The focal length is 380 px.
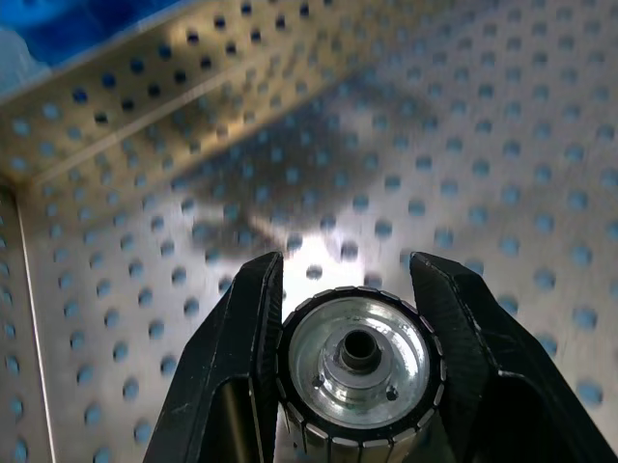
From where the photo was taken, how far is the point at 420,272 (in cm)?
9.2

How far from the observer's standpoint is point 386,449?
7.1 cm

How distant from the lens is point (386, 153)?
168mm

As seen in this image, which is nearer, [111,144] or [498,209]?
[498,209]

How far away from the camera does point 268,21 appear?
0.191 m

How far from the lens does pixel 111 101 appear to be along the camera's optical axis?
7.05 inches

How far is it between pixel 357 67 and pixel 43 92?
0.147 m

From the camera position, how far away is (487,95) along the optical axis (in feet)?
0.566

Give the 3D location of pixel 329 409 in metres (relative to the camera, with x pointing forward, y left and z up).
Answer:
(0.075, -0.006, -0.035)

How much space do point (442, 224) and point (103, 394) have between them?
0.141 m

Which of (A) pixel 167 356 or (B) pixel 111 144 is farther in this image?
(B) pixel 111 144

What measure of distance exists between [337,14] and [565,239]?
6.29 inches

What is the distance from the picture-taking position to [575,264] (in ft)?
0.426

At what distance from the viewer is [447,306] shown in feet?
0.250

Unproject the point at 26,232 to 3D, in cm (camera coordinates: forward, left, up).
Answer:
(17.9, 13.1, 0.0)

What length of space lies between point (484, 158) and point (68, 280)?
0.185 meters

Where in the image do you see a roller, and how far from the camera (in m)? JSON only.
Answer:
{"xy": [357, 363], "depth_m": 0.074}
